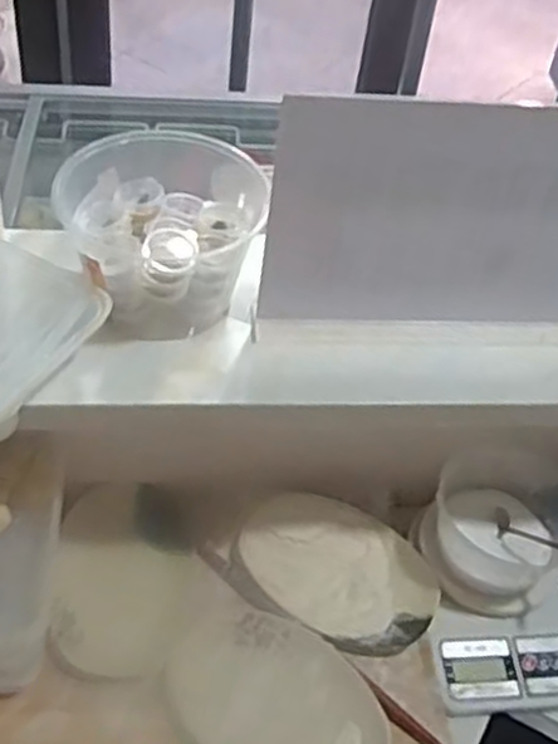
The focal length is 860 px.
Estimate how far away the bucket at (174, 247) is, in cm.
70.3
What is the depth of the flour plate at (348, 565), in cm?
85.0
